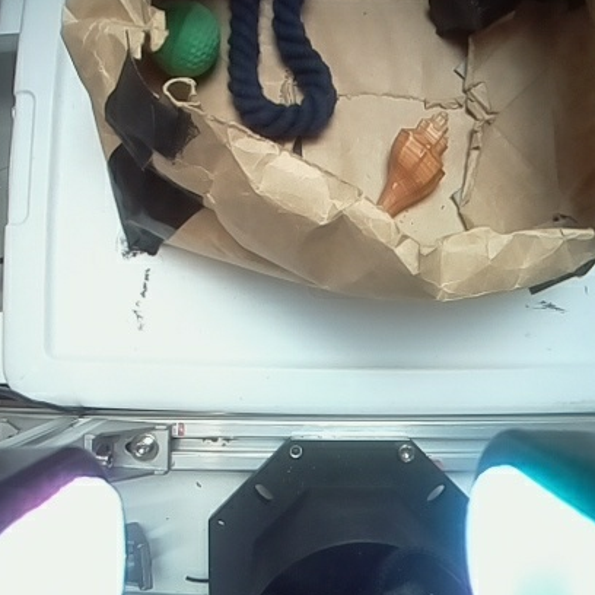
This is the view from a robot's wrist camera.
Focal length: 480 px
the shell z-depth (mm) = 264
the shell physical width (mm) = 31
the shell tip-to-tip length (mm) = 52
